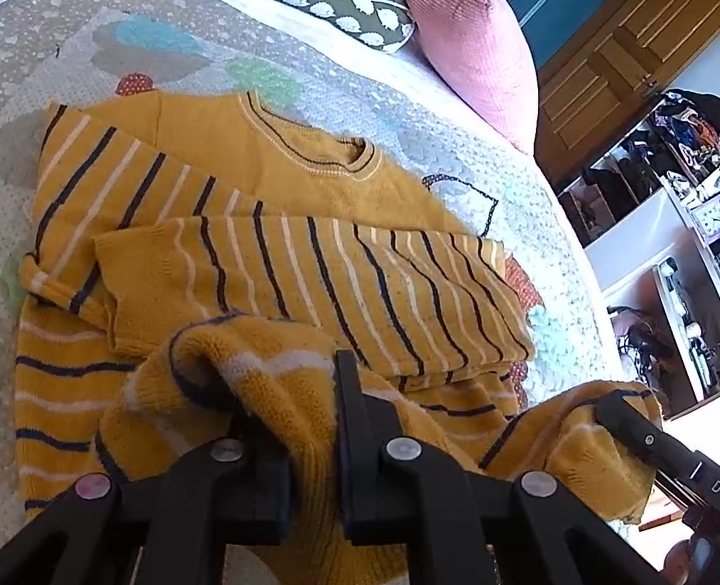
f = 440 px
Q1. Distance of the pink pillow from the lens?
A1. 50.8cm.

